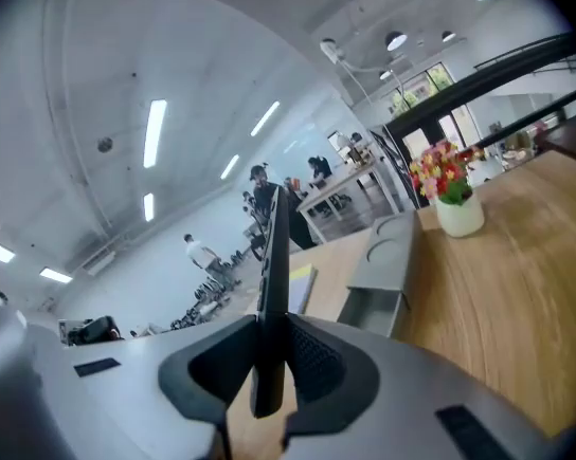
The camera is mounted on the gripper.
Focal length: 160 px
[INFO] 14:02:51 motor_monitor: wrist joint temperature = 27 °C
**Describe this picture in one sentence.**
A tilted wrist-camera view shows a black gripper over a wooden table with a grey box and a white pot of colourful flowers, with people and desks in a bright, white-walled room behind.

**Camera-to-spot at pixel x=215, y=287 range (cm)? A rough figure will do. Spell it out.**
four hundred sixty-three centimetres

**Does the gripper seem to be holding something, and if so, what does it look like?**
Yes, a long, thin black object appears to be held upright between the gripper's fingers.

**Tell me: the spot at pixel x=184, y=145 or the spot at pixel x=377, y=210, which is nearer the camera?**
the spot at pixel x=377, y=210

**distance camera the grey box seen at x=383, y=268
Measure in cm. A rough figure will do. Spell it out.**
twenty-eight centimetres

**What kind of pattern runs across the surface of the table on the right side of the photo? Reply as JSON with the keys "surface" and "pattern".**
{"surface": "table", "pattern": "wood grain"}

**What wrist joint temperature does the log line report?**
The log line reports a wrist joint temperature of 27 °C.

